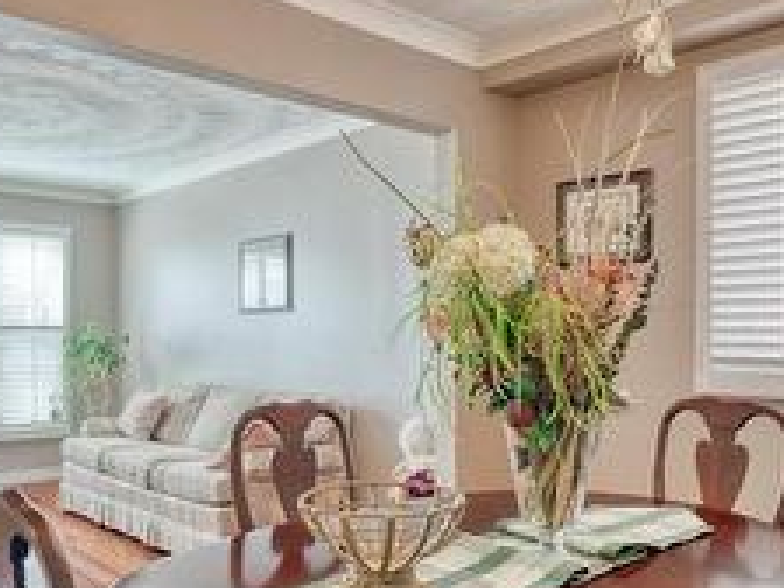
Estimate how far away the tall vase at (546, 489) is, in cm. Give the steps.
Edges: (508, 422), (560, 542)
Actual size ≈ 27.0 cm
Size in the image = √((560 - 508)² + (542 - 422)²) = 131 px
Focal length ≈ 770 px
Distance from the camera = focal length × actual size / size in the image = 770 × 27.0 / 131 = 158.7 cm
